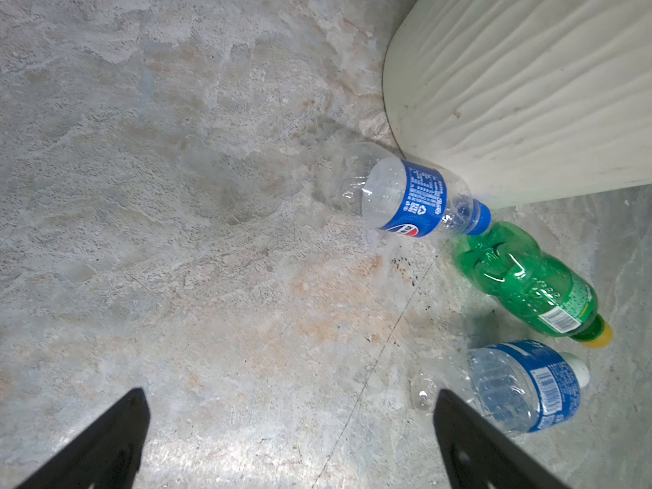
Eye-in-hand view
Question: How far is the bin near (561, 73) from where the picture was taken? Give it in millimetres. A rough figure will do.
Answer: It's about 162 millimeters away.

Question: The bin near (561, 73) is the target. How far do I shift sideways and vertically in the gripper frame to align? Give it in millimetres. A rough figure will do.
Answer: Move 150 millimeters to the right and 87 millimeters up.

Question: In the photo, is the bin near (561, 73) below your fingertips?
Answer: No.

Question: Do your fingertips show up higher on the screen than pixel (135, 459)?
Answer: Yes.

